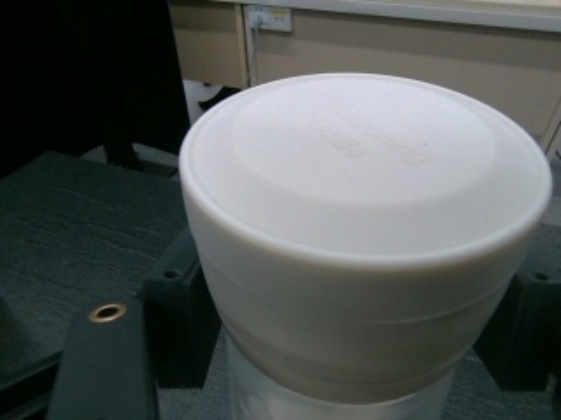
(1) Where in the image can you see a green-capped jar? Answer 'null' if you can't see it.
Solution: null
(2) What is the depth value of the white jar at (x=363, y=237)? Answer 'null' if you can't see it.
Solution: 2 in.
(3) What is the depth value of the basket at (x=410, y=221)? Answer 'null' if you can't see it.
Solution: null
